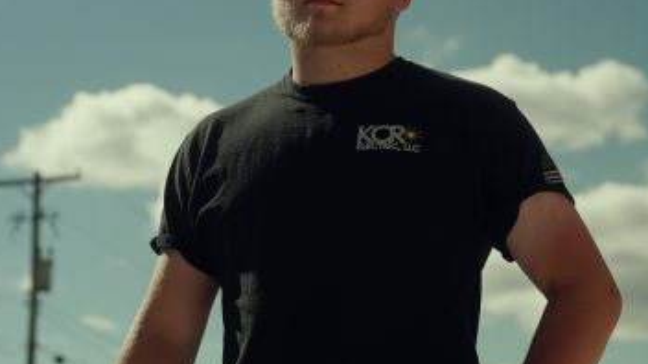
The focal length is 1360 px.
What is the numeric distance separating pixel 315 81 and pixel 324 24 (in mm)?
123

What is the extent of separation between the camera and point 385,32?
2.77 meters

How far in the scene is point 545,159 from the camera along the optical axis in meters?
2.60

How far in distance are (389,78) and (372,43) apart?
83 mm

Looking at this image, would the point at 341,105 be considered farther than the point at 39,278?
No

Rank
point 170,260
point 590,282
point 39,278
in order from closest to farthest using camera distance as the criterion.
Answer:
point 590,282 < point 170,260 < point 39,278

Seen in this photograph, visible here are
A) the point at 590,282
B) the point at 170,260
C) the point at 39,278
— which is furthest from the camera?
the point at 39,278

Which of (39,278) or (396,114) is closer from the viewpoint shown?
(396,114)

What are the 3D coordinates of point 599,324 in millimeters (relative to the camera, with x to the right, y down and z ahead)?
(497, 257, 2443)

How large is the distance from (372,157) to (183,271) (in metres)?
0.55

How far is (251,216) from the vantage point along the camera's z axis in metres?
2.65

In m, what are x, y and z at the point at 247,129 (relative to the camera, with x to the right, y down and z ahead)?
(-0.16, -0.11, 2.80)

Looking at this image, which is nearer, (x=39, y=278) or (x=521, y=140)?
(x=521, y=140)

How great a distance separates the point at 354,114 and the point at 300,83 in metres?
0.19

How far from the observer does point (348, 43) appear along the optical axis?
274cm

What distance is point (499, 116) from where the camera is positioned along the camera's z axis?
263 centimetres

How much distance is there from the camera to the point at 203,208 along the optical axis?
2805 mm

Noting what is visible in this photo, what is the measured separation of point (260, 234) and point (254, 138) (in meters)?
0.23

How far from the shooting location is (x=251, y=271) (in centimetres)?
261

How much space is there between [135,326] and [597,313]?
40.6 inches

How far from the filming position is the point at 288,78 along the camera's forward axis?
9.47ft

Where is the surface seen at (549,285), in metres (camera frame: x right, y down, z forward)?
(0.42, 0.19, 2.49)

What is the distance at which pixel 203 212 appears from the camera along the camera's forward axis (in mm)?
2799
